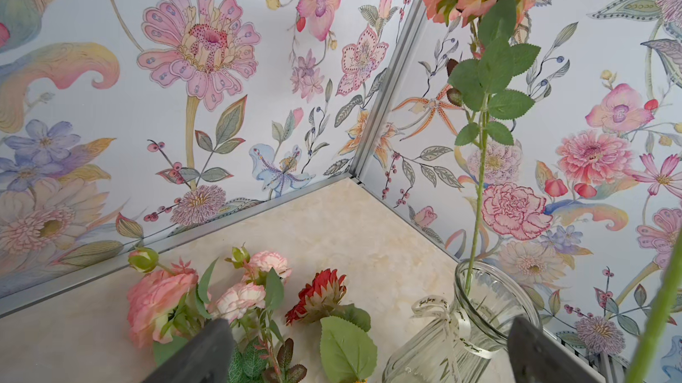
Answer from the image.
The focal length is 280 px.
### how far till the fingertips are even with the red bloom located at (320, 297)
Around 0.215 m

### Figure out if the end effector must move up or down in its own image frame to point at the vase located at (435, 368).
Down

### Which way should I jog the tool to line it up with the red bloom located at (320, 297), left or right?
Left

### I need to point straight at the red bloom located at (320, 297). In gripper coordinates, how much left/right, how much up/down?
0.070 m left; 0.231 m down

